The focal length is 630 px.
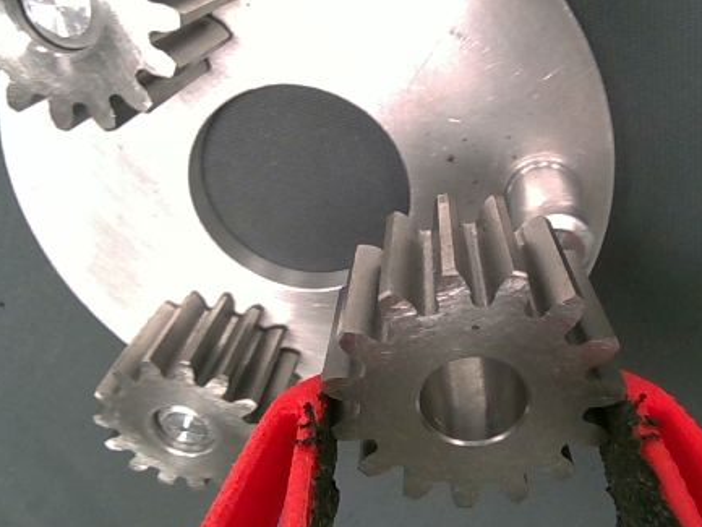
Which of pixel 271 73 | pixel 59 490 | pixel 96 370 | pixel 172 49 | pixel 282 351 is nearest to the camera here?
pixel 172 49

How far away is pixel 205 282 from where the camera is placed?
16.1 cm

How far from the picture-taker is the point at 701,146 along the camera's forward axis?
12.7cm

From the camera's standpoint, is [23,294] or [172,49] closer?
[172,49]

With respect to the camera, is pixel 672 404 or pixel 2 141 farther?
pixel 2 141

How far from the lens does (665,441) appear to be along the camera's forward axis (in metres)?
0.076

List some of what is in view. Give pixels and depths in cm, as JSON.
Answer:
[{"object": "bare pin", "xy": [543, 195], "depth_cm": 12.1}]

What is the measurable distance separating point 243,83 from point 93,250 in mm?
61

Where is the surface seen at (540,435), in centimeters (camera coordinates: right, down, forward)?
(2.7, 2.4, 8.6)

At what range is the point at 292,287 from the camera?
0.157 meters

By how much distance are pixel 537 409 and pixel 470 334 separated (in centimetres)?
1.6

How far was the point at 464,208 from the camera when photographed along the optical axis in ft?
0.453

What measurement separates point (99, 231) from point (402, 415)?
0.336ft

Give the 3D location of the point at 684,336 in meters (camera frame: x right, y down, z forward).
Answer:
(0.085, 0.019, 0.153)

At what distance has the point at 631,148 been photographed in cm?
13.0

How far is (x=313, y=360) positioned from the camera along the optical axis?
0.546 feet

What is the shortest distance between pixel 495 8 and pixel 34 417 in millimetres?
185

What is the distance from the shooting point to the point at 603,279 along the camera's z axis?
14.8cm
